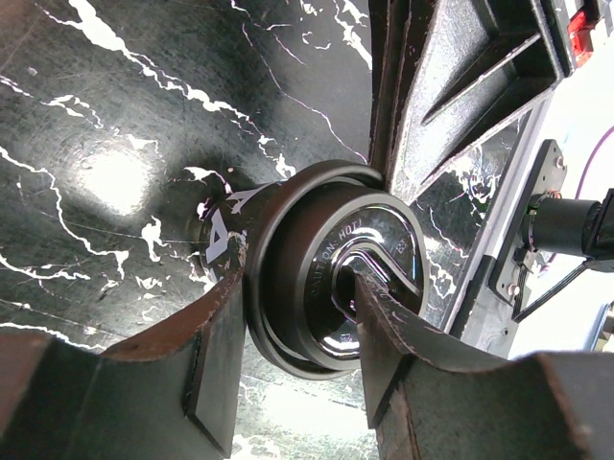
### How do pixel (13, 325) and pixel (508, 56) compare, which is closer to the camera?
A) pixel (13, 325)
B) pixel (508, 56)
B

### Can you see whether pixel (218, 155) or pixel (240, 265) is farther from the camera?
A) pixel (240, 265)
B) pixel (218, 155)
B

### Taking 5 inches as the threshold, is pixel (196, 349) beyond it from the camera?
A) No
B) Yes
A

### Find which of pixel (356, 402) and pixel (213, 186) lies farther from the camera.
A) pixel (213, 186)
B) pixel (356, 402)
B

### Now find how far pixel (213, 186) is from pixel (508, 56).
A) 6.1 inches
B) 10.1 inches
A

